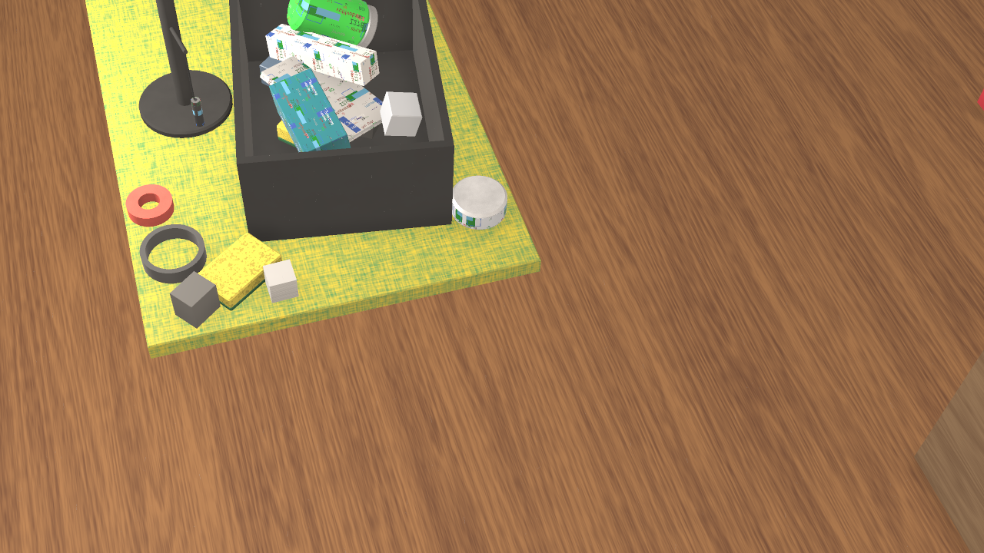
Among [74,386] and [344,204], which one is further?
[74,386]

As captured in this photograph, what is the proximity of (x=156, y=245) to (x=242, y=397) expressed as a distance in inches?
39.47

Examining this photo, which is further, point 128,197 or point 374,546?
point 374,546

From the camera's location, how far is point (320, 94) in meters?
1.750

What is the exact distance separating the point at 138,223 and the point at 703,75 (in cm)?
205.3

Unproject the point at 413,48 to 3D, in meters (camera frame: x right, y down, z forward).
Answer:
(-0.133, -0.385, 2.056)

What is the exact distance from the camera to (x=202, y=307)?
1685 mm

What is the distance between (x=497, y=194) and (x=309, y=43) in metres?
0.369

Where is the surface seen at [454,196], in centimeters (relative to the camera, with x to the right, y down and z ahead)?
(-5.6, -12.0, 182.7)

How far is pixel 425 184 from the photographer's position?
1.759 m

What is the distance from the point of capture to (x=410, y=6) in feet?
6.537

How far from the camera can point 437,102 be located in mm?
1760

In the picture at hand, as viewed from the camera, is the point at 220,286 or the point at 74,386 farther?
the point at 74,386

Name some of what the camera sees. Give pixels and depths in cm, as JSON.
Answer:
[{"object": "jar", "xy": [335, 19], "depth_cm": 187.4}]

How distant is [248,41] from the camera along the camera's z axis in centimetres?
199.7

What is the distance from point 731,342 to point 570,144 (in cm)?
72.9

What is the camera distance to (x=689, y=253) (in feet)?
10.020

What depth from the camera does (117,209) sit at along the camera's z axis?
3052mm
